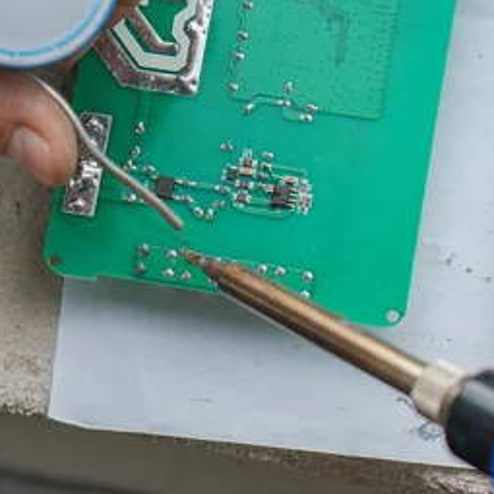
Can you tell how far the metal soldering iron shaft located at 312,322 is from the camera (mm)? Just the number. 457
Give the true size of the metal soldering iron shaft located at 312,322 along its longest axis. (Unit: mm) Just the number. 70
